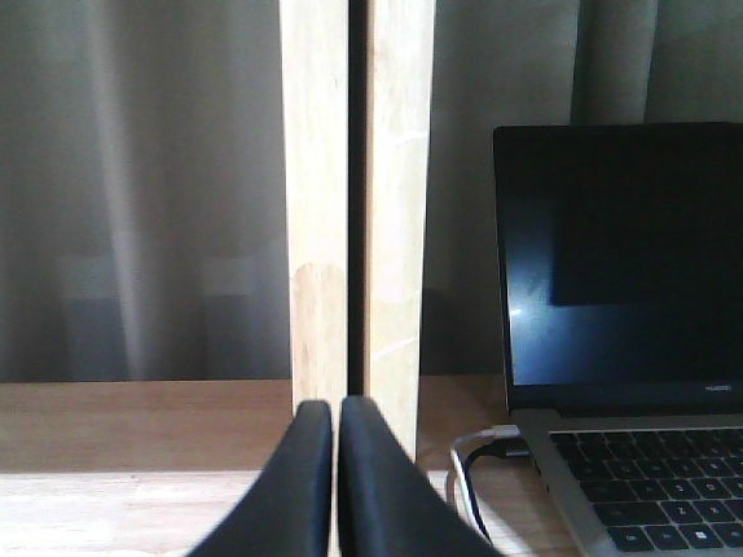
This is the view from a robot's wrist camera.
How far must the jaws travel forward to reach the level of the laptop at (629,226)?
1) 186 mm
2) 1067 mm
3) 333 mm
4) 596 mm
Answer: 3
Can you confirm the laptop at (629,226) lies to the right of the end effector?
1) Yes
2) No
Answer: 1
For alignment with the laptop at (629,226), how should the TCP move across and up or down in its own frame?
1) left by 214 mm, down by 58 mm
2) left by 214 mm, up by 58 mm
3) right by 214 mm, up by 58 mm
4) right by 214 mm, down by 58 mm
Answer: 4
